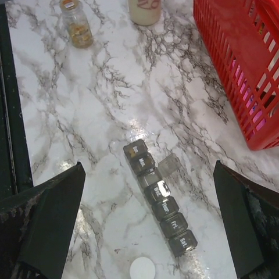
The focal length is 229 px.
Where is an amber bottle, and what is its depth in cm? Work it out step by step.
Position in the image: (78, 23)
Endpoints: (65, 26), (86, 19)
Span in the image = sqrt((86 - 65)^2 + (26 - 19)^2) = 22 px
Real span: about 4.8 cm
Depth = focal length * real span / span in the image = 229 * 4.8 / 22 = 50.0 cm
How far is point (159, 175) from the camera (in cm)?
38.4
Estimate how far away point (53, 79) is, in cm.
49.8
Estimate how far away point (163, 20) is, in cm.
57.4
